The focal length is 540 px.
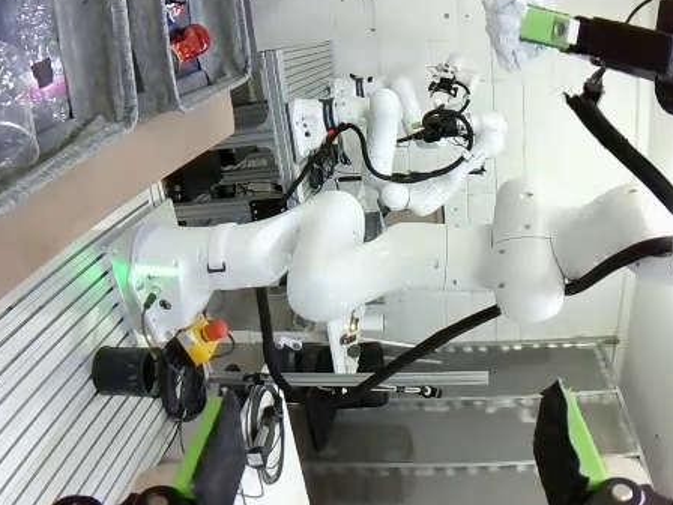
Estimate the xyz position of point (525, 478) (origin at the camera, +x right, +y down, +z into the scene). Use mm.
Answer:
(1113, 1344, 2917)

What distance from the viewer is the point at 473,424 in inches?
131.59

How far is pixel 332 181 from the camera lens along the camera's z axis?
7.961 feet

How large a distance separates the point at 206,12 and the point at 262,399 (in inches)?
32.35

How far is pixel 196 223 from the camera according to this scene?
7.083 feet

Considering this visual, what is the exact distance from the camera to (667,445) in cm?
272.3

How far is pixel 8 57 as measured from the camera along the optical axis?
1.313 ft

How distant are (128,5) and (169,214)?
1.618 feet

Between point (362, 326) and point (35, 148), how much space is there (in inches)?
88.05

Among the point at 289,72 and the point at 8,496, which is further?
the point at 289,72

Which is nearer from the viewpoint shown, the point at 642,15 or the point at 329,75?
the point at 329,75

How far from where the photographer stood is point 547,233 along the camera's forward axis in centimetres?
68.3

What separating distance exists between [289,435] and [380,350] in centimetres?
163.4

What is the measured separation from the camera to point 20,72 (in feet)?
1.371

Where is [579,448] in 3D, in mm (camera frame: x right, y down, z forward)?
(52, 42, 105)

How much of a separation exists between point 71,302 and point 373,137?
4.436 ft

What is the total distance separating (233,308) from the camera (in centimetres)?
289.8

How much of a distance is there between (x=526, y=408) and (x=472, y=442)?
49.0 cm

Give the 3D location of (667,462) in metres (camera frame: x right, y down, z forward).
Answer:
(1.978, 1.256, 2.678)

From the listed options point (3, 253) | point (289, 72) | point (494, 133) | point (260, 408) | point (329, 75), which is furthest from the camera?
point (329, 75)

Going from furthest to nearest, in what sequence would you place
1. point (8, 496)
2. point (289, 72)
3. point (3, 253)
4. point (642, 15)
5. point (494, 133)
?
1. point (642, 15)
2. point (289, 72)
3. point (494, 133)
4. point (8, 496)
5. point (3, 253)

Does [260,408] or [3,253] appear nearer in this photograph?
[3,253]

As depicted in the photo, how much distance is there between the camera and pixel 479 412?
342.2 centimetres
